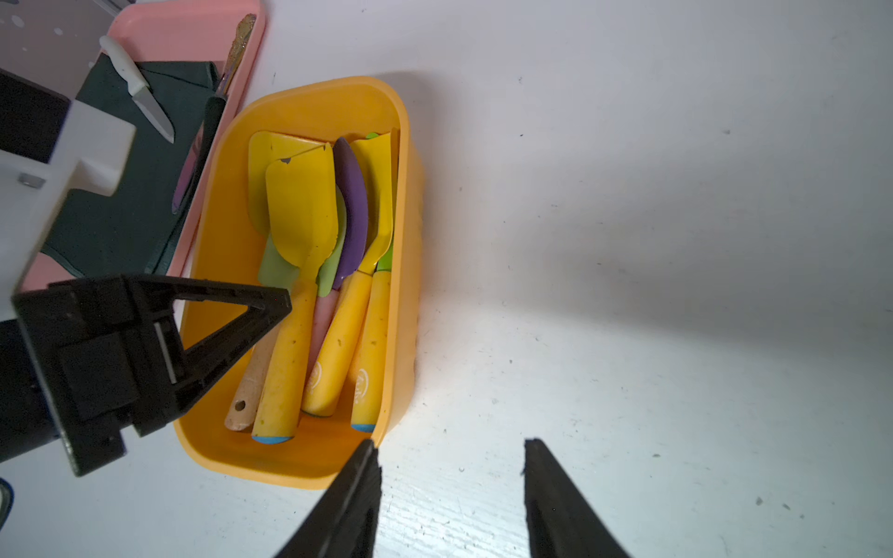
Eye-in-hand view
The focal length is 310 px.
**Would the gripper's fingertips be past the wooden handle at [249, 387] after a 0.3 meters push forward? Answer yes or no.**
yes

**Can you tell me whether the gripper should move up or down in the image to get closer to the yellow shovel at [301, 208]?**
up

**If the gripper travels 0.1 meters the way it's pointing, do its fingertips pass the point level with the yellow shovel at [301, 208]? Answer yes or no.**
no

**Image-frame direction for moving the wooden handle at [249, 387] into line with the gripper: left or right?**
right

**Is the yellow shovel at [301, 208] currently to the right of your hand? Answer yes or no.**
no

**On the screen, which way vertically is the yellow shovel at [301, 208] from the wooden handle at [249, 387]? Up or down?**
up

